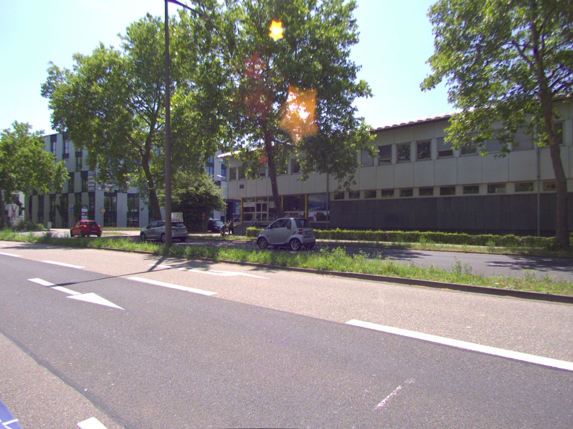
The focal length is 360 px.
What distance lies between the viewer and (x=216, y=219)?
254 feet

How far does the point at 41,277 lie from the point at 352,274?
819cm

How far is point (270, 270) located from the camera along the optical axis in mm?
10576

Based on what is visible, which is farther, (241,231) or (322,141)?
(241,231)

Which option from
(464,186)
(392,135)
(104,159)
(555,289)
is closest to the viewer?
(555,289)

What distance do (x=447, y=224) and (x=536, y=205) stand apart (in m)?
5.26

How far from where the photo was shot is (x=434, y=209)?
27.1m

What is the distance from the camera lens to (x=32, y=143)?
50.4m

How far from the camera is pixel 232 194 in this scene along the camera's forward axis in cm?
4013

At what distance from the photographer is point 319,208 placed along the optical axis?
111ft

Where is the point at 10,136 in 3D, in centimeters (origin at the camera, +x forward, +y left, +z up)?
(4673, 3781, 1037)

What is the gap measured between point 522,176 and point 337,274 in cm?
1980

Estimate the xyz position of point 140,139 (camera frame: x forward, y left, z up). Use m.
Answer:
(33.02, 13.79, 6.94)

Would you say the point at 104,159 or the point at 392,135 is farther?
the point at 104,159

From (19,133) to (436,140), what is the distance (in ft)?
177

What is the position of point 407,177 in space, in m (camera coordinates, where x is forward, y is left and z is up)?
(27.82, -9.16, 2.75)

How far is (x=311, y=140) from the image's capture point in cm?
1986

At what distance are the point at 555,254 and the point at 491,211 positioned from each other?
38.6 ft

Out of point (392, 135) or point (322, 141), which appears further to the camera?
point (392, 135)

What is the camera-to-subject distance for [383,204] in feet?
97.0

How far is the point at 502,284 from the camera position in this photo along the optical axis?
24.4ft

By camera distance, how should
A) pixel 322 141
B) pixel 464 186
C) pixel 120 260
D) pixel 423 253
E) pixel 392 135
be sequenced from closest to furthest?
pixel 120 260 → pixel 423 253 → pixel 322 141 → pixel 464 186 → pixel 392 135

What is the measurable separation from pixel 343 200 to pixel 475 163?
35.0ft
